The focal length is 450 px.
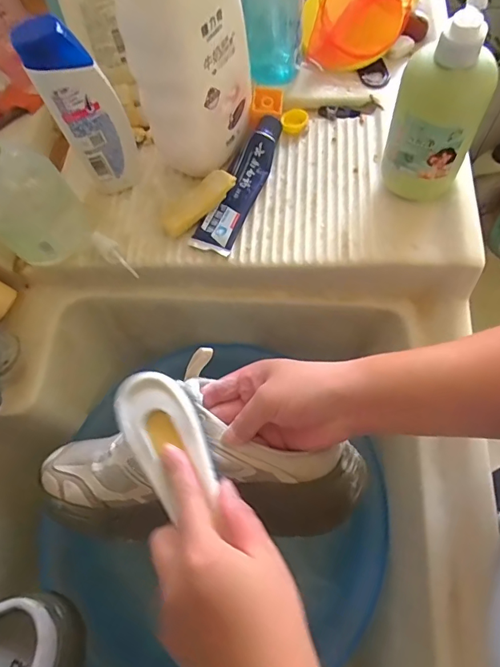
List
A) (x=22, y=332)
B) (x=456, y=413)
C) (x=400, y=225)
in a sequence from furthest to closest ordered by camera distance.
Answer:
(x=22, y=332) > (x=400, y=225) > (x=456, y=413)

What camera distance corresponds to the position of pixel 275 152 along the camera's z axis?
19.00 inches

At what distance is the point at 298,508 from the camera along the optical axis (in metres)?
0.337

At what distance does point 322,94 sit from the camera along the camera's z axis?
0.500 m

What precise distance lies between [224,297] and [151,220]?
10.9cm

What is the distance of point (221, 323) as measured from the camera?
515 mm

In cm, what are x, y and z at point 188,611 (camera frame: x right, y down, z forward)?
(-3.3, 14.8, 23.7)

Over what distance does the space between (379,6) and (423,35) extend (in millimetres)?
77

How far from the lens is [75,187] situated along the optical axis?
1.571 ft

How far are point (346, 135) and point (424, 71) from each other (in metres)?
0.150

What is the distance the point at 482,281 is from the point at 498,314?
12.9 centimetres

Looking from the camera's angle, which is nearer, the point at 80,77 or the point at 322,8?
the point at 80,77

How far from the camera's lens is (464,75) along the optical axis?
0.323 metres

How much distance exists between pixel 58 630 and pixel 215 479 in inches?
7.70

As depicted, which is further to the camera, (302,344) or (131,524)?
(302,344)

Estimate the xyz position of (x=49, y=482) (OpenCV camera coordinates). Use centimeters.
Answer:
(-17.1, 12.7, 38.0)

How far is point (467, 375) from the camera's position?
11.47 inches

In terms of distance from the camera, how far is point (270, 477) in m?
0.337

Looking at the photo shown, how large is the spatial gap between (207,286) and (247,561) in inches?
10.76

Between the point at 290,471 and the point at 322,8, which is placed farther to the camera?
the point at 322,8

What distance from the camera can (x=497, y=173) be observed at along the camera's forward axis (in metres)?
1.380

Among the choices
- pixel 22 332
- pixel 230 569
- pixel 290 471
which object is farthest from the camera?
pixel 22 332

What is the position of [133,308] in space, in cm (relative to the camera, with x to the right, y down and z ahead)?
(-13.2, -2.8, 50.3)
